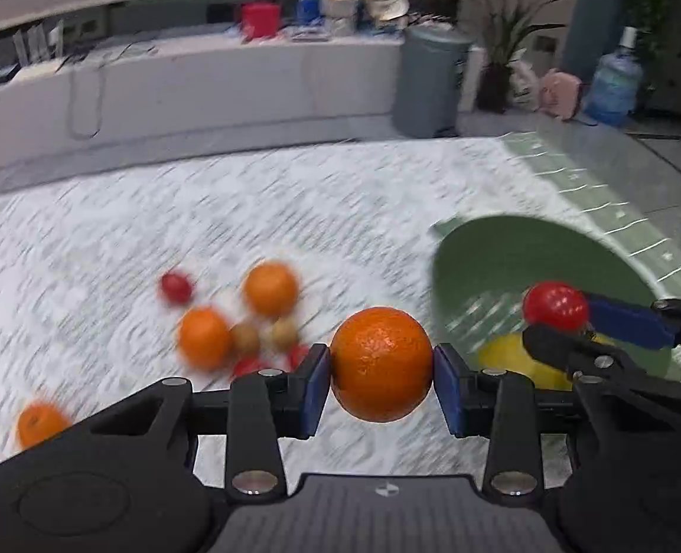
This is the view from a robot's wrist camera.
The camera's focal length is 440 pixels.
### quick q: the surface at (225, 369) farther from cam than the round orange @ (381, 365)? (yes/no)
yes

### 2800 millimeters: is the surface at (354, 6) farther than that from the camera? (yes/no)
no

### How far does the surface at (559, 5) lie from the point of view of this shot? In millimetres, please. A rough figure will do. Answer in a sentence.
As far as I can tell, the surface at (559, 5) is 1790 millimeters from the camera.

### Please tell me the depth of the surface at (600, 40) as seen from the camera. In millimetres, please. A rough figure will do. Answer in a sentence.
The z-distance from the camera to the surface at (600, 40) is 1997 millimeters.

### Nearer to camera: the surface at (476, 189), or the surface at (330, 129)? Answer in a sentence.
For the surface at (476, 189) versus the surface at (330, 129), closer to the camera is the surface at (476, 189).

